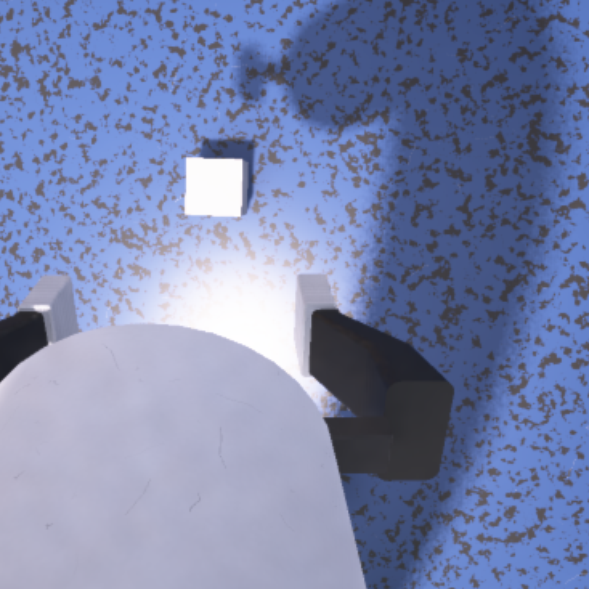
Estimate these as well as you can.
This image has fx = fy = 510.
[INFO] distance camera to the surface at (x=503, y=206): 39 centimetres
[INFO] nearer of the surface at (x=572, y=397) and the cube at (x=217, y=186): the cube at (x=217, y=186)
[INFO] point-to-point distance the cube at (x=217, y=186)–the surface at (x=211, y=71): 10 centimetres
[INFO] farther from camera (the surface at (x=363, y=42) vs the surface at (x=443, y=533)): the surface at (x=443, y=533)
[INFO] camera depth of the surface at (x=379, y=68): 37 centimetres
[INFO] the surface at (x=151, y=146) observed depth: 38 centimetres
